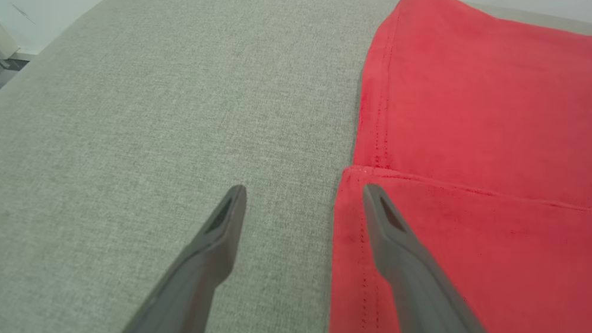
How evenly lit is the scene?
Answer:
The scene is lit softly and fairly evenly, with no harsh shadows.
How much greater is the camera distance to the red cloth at (515, 136) than to the surface at (288, 265) (millimeters)?
Answer:
Estimated 37 mm.
Need the closer of the surface at (32, 268) and the surface at (10, 203) to the camera.
Answer:
The surface at (32, 268) is closer.
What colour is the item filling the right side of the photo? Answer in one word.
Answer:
red
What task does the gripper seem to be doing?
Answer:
folding or handling cloth
